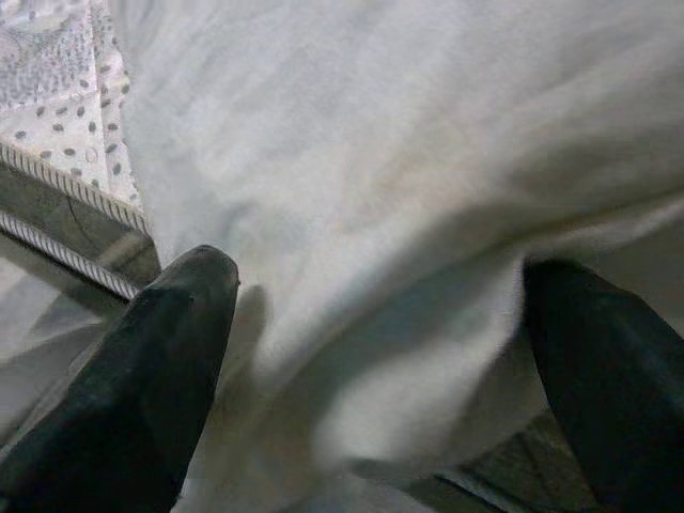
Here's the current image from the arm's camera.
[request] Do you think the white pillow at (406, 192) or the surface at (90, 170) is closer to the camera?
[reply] The white pillow at (406, 192).
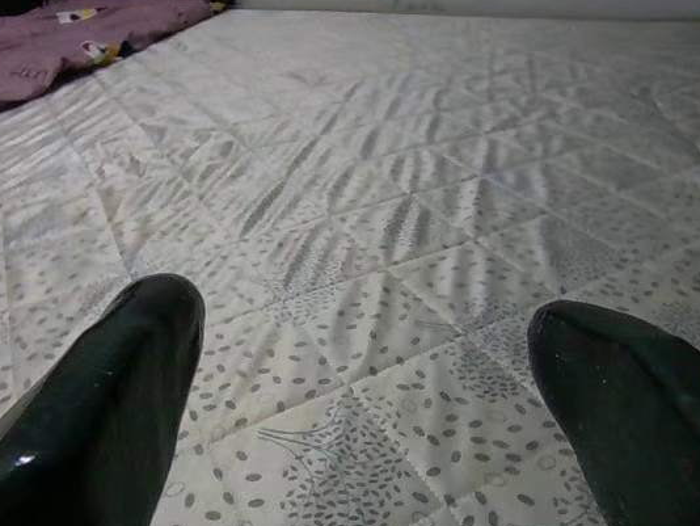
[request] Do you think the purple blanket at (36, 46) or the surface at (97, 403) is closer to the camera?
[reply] The surface at (97, 403).
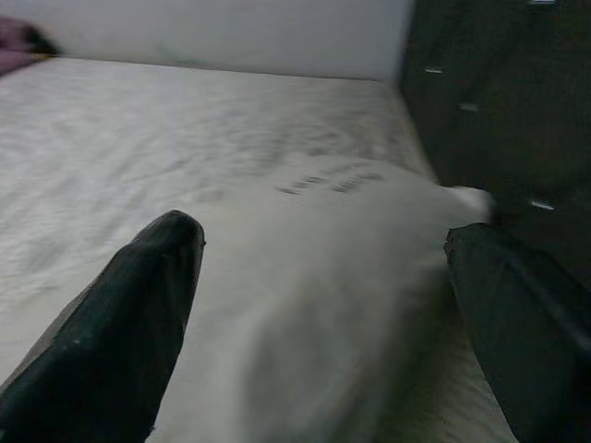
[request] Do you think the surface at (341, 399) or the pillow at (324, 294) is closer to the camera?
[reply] The surface at (341, 399).
